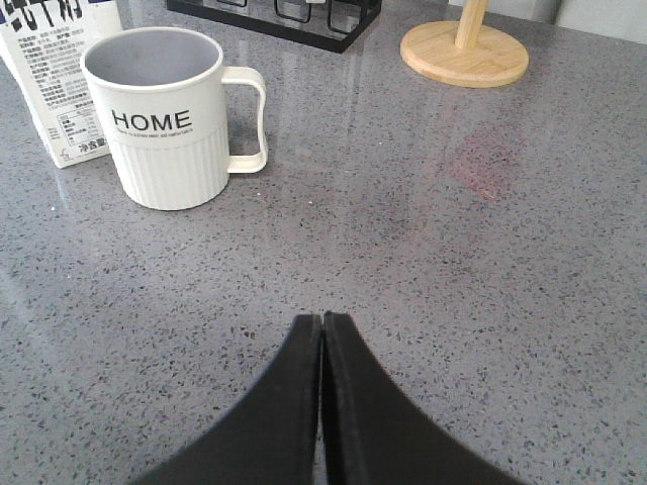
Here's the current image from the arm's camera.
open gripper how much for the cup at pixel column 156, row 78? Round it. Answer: about 10 centimetres
